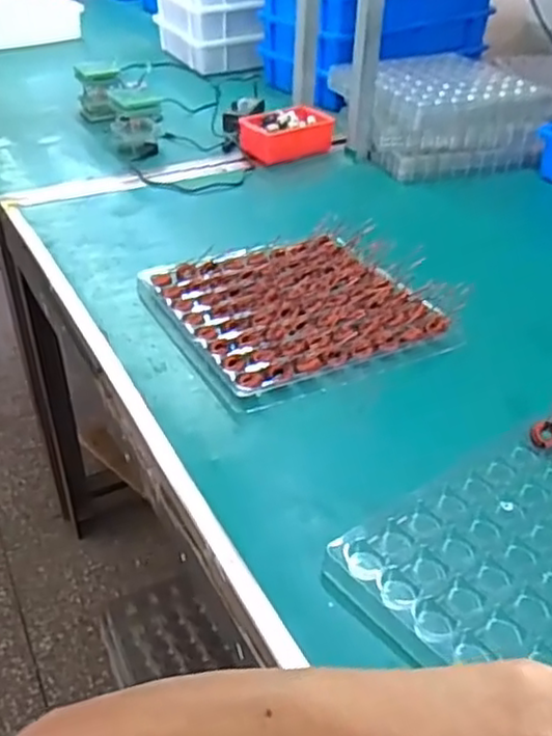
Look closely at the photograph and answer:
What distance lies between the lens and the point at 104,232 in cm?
102.2

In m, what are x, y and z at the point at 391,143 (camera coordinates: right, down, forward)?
(0.188, -0.365, 1.200)

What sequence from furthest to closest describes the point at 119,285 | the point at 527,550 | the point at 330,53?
the point at 330,53 > the point at 119,285 > the point at 527,550

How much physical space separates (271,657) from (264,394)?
0.288m

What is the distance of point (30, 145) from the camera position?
4.375 feet

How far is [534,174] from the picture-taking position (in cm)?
119.2

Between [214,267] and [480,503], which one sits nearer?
[480,503]

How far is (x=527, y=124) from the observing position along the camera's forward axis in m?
1.225

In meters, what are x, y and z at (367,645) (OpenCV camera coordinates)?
(0.065, 0.195, 0.490)

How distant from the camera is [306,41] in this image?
1239mm

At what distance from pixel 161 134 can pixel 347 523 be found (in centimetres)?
94.9

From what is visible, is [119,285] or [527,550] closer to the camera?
[527,550]

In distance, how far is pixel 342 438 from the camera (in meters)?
0.684

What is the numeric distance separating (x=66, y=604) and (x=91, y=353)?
2.492 ft

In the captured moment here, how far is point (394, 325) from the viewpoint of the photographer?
79.2 cm

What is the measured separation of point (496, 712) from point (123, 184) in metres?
1.116

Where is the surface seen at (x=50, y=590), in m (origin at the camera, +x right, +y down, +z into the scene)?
(-0.446, 0.439, 1.347)

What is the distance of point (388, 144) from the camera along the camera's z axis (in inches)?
47.39

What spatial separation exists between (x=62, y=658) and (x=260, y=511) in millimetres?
832

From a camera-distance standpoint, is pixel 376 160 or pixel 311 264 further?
pixel 376 160

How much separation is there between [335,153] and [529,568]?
90.6 cm

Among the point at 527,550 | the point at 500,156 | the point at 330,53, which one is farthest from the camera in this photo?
the point at 330,53

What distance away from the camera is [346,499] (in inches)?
24.20
